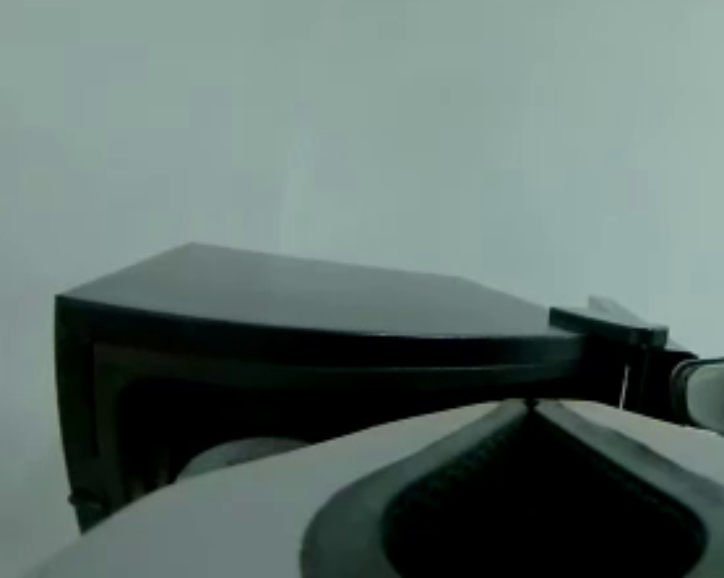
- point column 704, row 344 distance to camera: 79.2 cm
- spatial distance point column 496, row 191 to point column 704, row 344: 72.3 cm
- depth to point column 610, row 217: 80.8 cm
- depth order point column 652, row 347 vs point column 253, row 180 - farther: Point column 253, row 180
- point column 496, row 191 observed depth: 87.1 cm
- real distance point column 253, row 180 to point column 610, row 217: 87.7 cm
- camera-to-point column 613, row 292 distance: 83.7 cm
